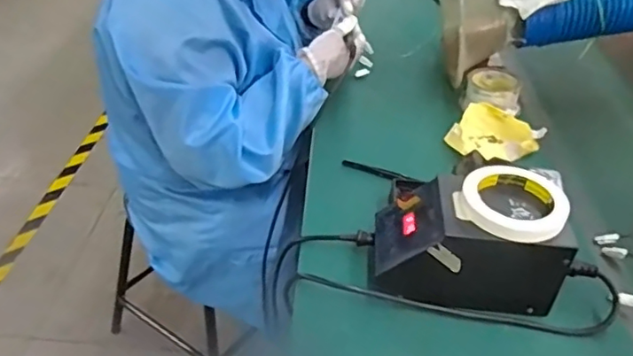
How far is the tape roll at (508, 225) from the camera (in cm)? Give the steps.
Endpoints: (452, 193), (562, 229)
Actual span ≈ 11.7 cm
Span in the image = √((562 - 452)² + (229 - 193)²) = 116 px
Focal length ≈ 570 px
Distance = focal length · actual span / span in the image = 570 · 11.7 / 116 = 57.5 cm
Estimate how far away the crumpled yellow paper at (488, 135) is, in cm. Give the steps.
Endpoints: (461, 116), (538, 150)
Actual span ≈ 12.3 cm
Span in the image = √((538 - 461)² + (150 - 116)²) = 84 px
Distance = focal length · actual span / span in the image = 570 · 12.3 / 84 = 83.5 cm
